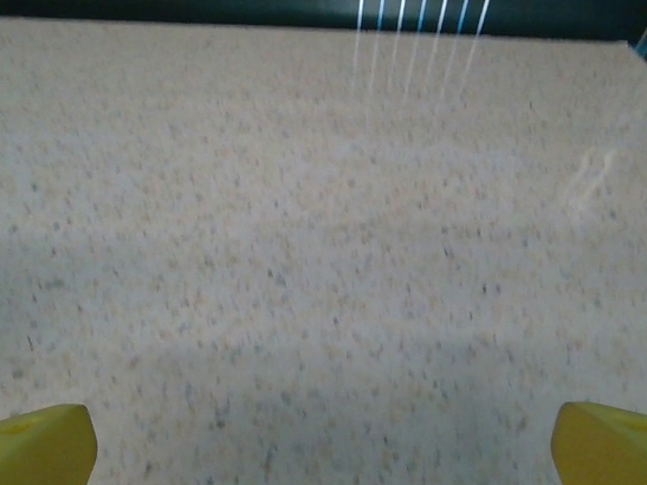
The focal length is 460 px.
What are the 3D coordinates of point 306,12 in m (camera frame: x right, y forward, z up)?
(-0.015, 0.420, 0.207)

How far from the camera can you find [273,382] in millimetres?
177

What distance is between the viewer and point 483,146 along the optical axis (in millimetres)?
296

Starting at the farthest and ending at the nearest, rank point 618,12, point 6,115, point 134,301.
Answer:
point 618,12 → point 6,115 → point 134,301

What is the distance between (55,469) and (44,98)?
0.303 metres

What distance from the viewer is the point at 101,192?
0.813ft

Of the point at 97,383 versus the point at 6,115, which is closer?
the point at 97,383

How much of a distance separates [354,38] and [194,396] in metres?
0.331

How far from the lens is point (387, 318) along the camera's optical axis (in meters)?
0.201

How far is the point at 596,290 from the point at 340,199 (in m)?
0.133

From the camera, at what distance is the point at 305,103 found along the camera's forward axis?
320 millimetres

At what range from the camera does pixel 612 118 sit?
328 millimetres

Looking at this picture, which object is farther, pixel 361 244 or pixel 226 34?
pixel 226 34

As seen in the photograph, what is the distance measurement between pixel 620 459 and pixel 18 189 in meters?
0.281

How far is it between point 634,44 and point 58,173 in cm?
49.8

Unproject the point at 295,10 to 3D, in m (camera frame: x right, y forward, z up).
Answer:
(-0.025, 0.419, 0.208)

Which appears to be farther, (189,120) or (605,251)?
(189,120)

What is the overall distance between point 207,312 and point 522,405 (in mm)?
132

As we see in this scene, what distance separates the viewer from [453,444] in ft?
0.538

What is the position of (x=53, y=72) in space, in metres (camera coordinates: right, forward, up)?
(-0.196, 0.333, 0.123)

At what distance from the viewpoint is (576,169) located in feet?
0.931

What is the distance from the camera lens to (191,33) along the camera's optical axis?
0.388 metres

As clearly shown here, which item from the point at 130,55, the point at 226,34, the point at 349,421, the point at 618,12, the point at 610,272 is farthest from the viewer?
the point at 618,12
